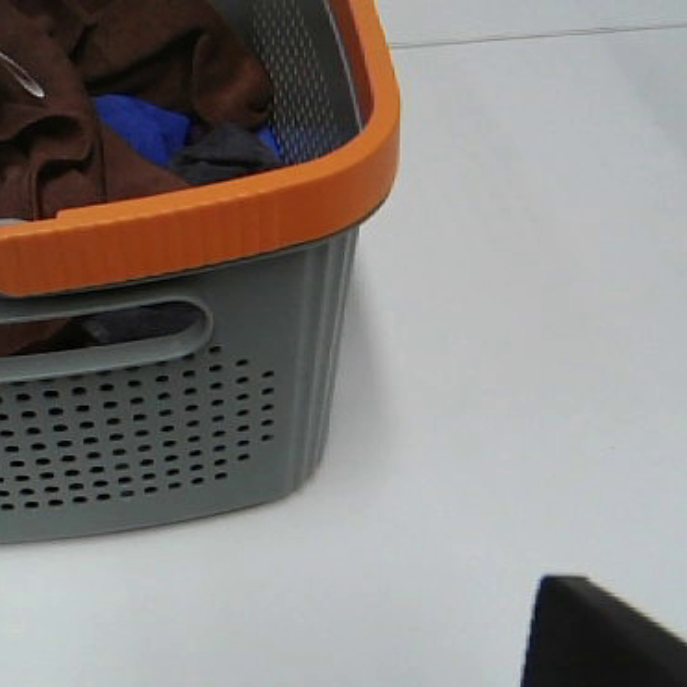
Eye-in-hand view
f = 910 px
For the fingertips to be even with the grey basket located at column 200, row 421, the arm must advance 0.236 m.
